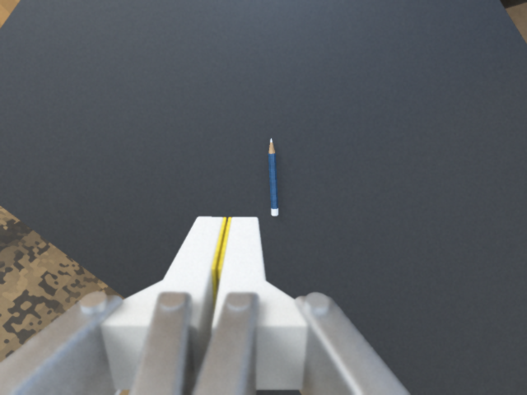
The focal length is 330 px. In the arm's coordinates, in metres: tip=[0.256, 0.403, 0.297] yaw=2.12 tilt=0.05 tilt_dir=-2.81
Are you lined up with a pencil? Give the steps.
Pencil: at (272, 180)
Spot straight below the gripper: (248, 128)
Gap right in the image ~ 0.029 m
Gap up in the image ~ -0.060 m
Image right, in the arm's axes = (cos(yaw), sin(yaw)) = (cos(2.12), sin(2.12)) = (-0.522, 0.853)
Image up, in the arm's axes = (-sin(yaw), cos(yaw)) = (-0.853, -0.522)
Move = gap right * image right + gap up * image up = 0.029 * (-0.522, 0.853) + (-0.060) * (-0.853, -0.522) = (0.036, 0.056) m
Target = tip + move = (0.256, 0.403) + (0.036, 0.056) = (0.292, 0.459) m
Distance to move = sqrt(0.036**2 + 0.056**2) = 0.067 m
Lined up (within 0.02 m)? 0.067 >= 0.02, so no
